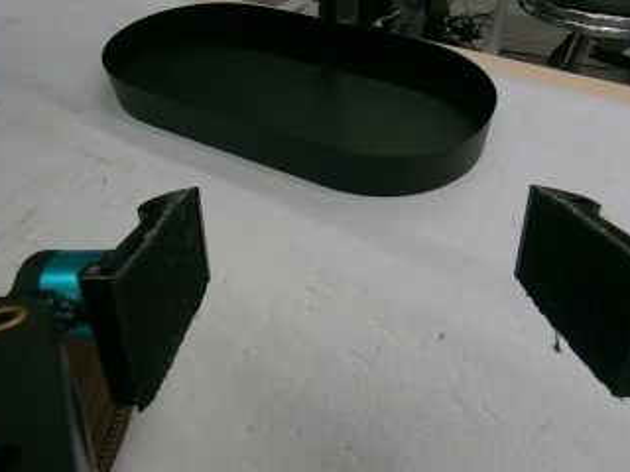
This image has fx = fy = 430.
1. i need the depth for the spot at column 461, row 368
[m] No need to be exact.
Approx. 0.18 meters.
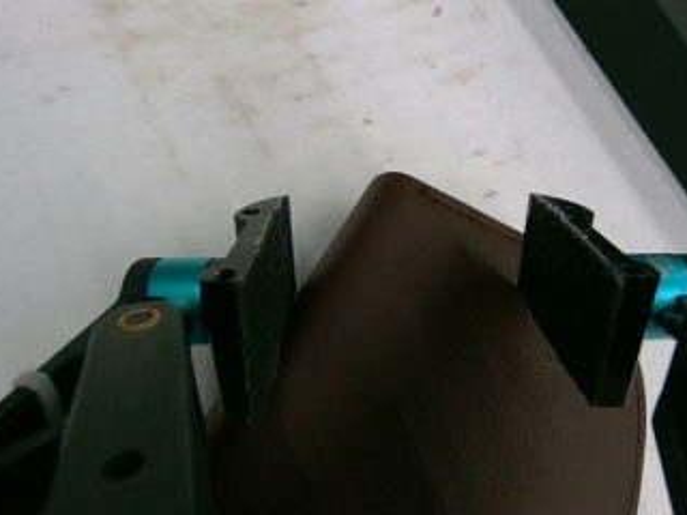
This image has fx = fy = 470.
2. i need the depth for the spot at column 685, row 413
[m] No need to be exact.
Approx. 0.06 meters.
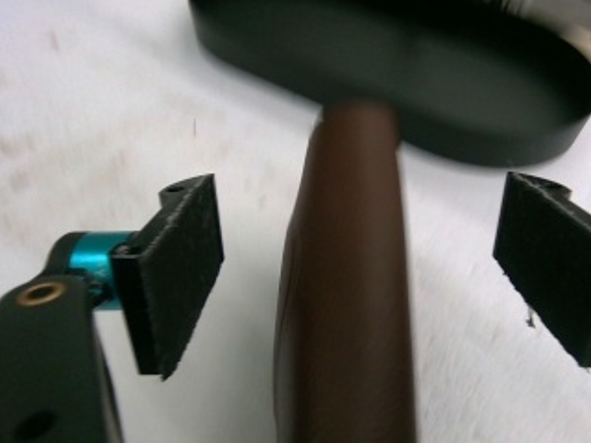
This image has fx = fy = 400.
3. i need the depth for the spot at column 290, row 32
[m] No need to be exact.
Approx. 0.32 meters.
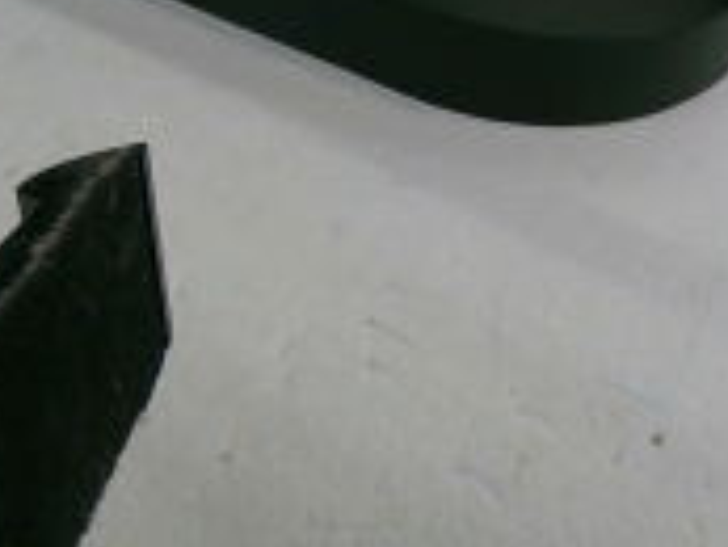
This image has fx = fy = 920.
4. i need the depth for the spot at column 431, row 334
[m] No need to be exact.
Approx. 0.20 meters.
